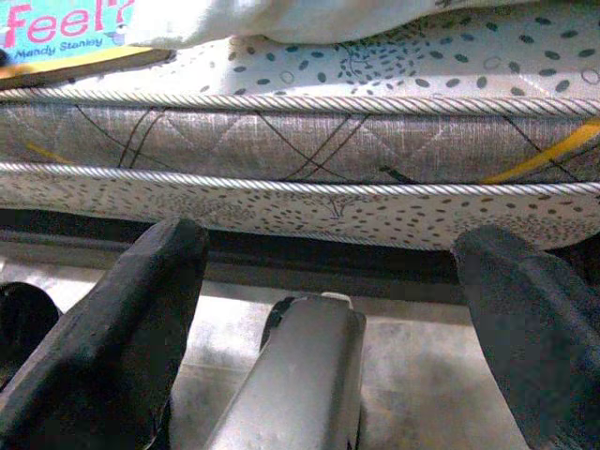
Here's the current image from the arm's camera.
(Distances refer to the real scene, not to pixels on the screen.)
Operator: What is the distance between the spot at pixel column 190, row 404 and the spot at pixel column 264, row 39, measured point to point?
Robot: Approximately 0.539 m.
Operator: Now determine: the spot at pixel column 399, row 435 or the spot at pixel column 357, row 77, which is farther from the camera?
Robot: The spot at pixel column 399, row 435.
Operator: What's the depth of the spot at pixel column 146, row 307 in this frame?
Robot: Approximately 0.065 m.
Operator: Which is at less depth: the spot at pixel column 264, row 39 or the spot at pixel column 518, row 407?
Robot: The spot at pixel column 518, row 407.
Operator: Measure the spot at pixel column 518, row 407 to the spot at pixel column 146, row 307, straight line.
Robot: Approximately 0.074 m.
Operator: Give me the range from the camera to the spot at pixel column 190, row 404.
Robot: Approximately 0.592 m.
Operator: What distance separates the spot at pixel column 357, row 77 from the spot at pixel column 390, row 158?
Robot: Approximately 0.056 m.
